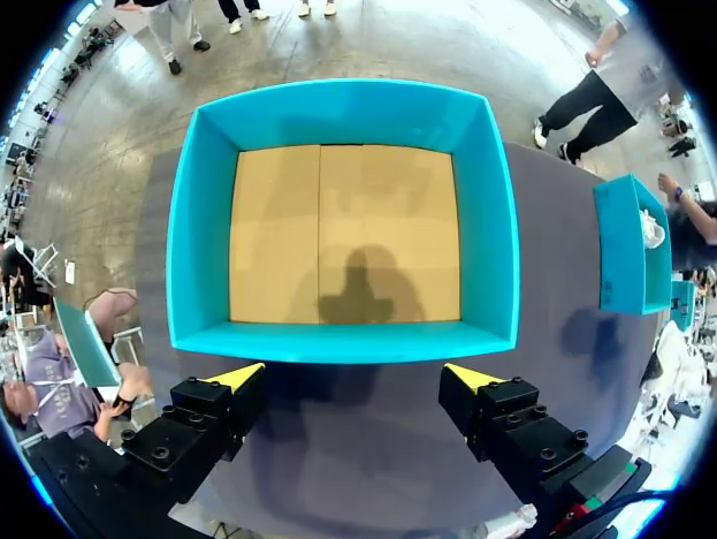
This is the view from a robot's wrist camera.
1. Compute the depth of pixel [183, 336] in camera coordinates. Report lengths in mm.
218 millimeters
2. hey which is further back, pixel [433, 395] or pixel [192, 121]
Pixel [433, 395]
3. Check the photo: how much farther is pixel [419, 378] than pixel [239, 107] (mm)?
109 millimeters
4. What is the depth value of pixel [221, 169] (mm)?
301 millimeters
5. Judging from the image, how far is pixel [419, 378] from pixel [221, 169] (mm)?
438 millimeters
